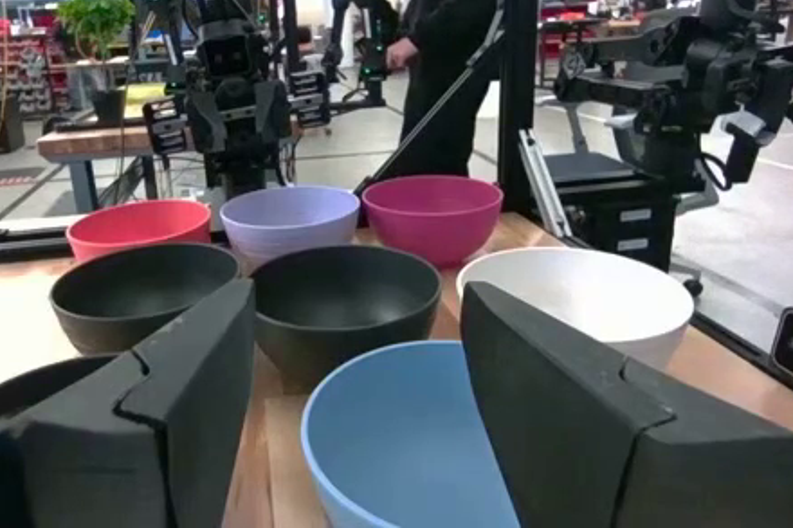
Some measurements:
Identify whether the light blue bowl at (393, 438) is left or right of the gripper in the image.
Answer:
Right.
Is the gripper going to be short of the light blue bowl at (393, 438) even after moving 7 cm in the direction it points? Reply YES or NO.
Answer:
YES.
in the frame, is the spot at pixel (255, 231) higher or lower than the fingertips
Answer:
Higher.
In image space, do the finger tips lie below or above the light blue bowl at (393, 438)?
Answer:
Above.
